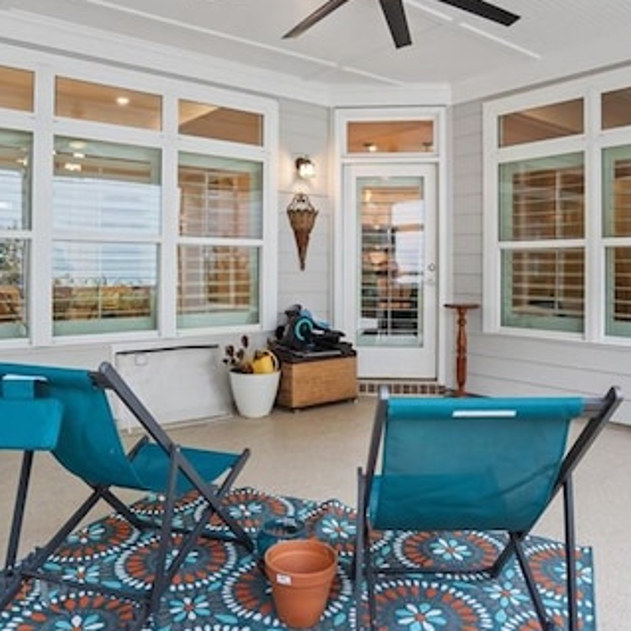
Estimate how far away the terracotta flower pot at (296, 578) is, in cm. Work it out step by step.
Opposite edges: (302, 538), (302, 630)
Real size: about 29.7 cm
Apparent size = 630 - 538 = 92 px
Focal length: about 630 px
Distance = focal length * real size / apparent size = 630 * 29.7 / 92 = 203.4 cm
